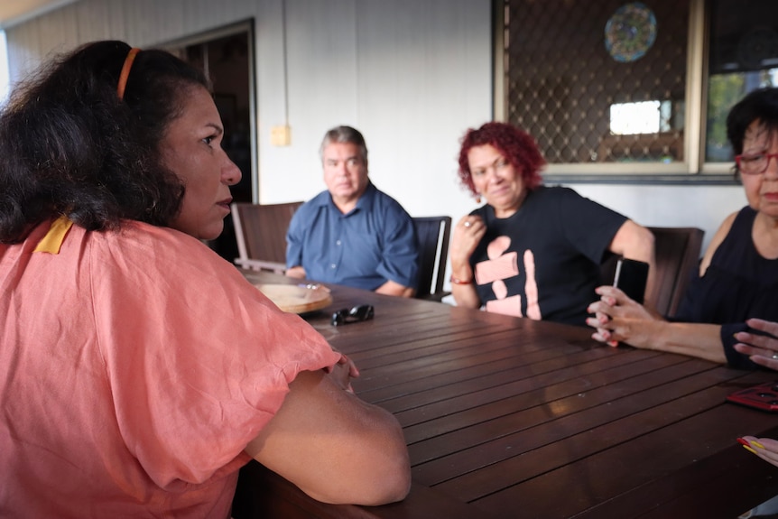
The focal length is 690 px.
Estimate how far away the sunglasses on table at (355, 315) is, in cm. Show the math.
Edges: (331, 318), (374, 310)
Actual size ≈ 11.9 cm
Apparent size = √((374 - 331)² + (318 - 310)²) = 44 px
Depth = focal length · actual size / apparent size = 690 · 11.9 / 44 = 186.6 cm
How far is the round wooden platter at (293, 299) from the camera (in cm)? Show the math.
Edges: (259, 290), (330, 290)
Actual size ≈ 20.4 cm
Apparent size = 330 - 259 = 71 px
Depth = focal length · actual size / apparent size = 690 · 20.4 / 71 = 198.3 cm
